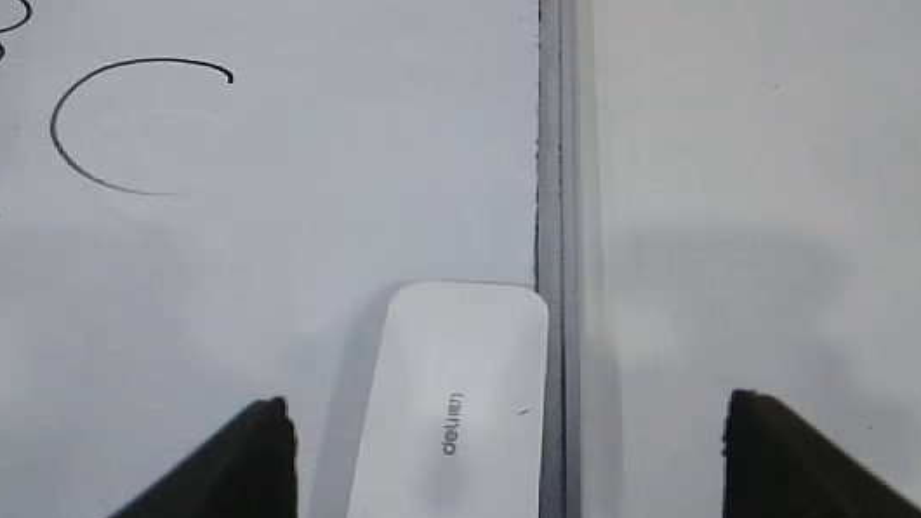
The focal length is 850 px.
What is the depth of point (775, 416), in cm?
10.9
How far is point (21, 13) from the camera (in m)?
0.464
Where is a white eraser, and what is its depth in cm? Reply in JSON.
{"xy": [450, 463], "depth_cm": 27.7}
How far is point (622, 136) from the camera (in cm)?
41.1
